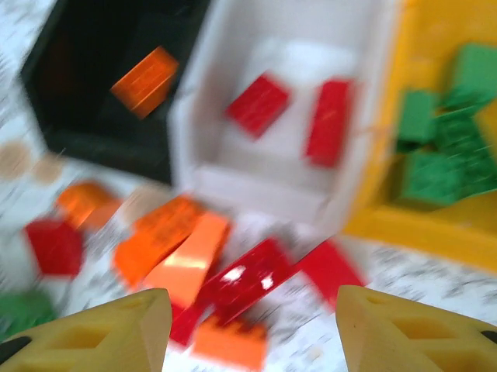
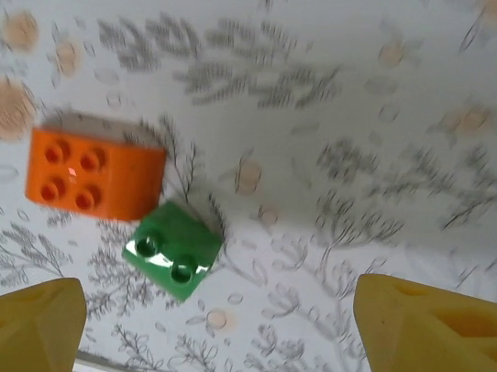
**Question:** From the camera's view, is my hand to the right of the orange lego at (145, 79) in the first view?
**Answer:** Yes

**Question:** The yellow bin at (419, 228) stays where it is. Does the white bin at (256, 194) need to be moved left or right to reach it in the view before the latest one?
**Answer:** right

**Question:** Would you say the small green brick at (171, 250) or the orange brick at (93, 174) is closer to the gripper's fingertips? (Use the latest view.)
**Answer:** small green brick

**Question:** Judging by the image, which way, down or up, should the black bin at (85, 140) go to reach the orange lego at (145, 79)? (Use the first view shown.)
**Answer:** up

